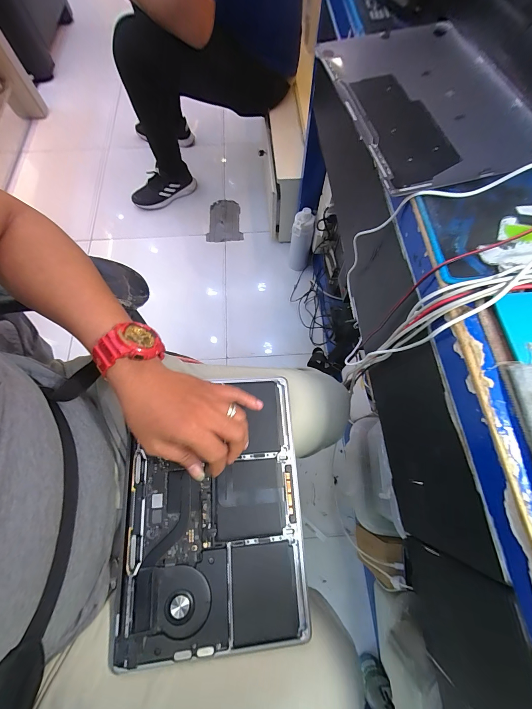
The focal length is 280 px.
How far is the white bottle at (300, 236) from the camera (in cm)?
114.4
